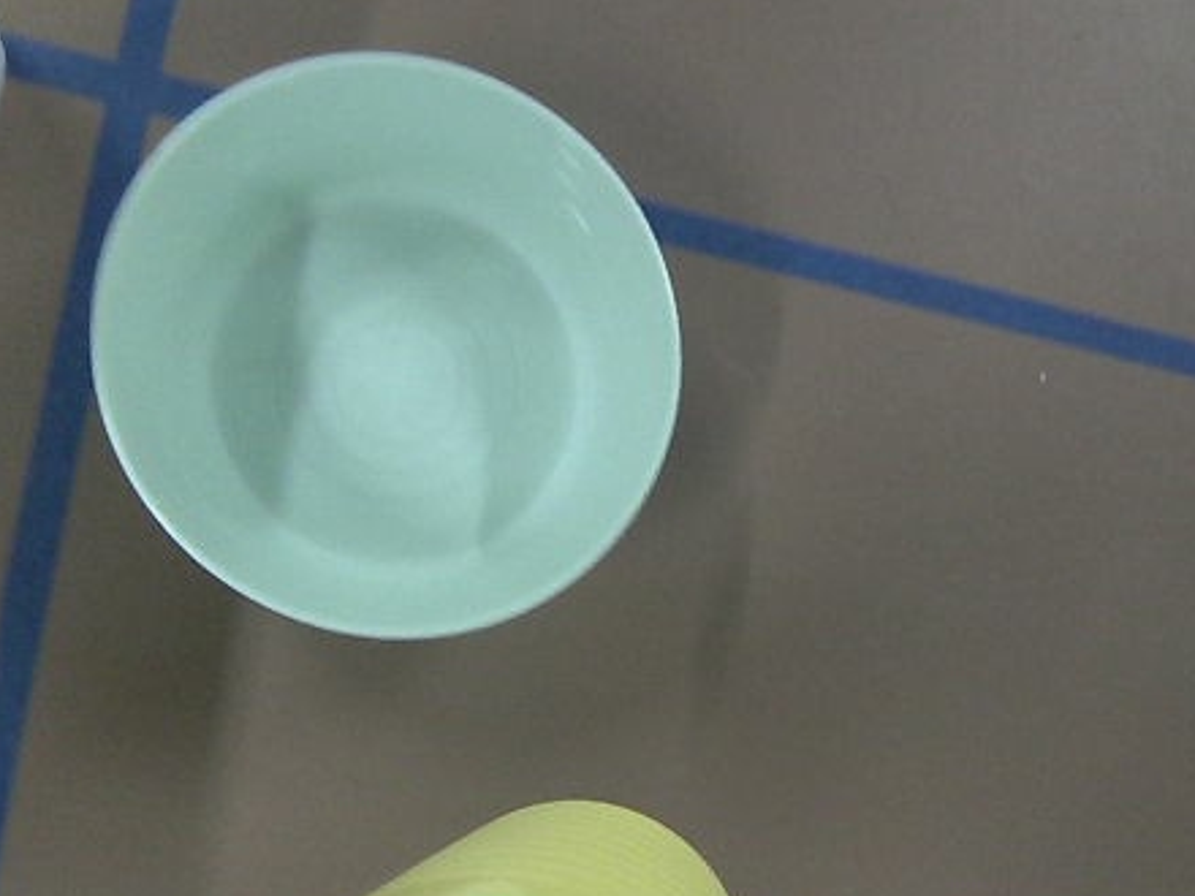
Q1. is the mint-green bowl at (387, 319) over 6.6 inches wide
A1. nope

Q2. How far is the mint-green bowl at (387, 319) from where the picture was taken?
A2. Depth: 12.0 inches.

